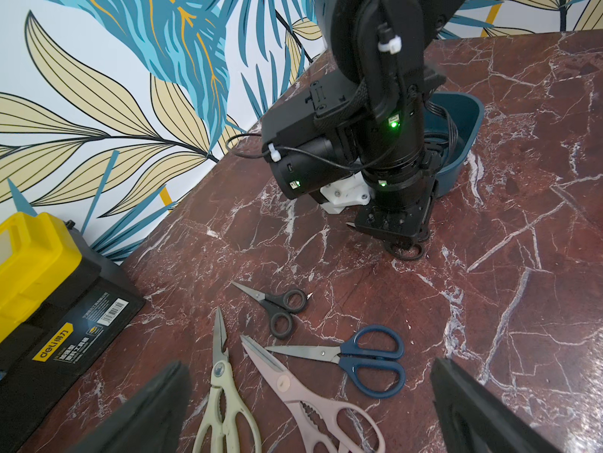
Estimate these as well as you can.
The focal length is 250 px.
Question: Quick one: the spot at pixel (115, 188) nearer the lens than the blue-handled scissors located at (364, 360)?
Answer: nope

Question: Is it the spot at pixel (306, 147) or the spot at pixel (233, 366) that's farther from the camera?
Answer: spot at pixel (233, 366)

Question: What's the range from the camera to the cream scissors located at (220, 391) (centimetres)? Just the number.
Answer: 31.5

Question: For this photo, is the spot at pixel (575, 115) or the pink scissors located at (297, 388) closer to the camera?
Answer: pink scissors located at (297, 388)

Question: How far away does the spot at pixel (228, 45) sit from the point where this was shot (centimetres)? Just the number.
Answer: 60.9

